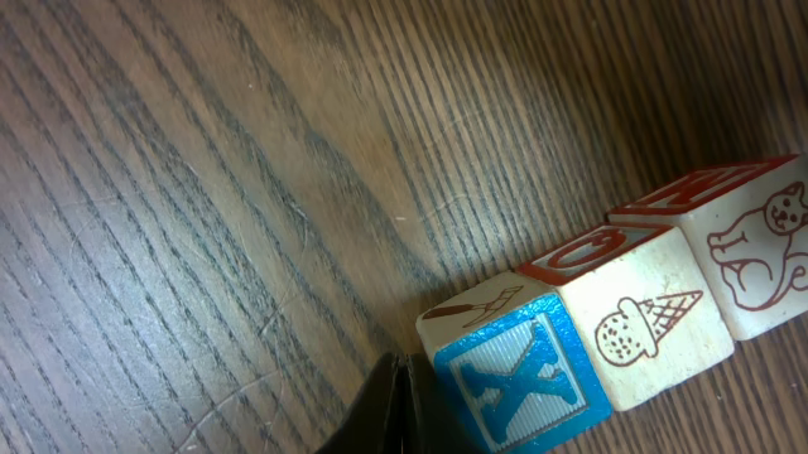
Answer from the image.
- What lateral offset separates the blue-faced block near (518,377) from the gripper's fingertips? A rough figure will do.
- From here, 2 centimeters right.
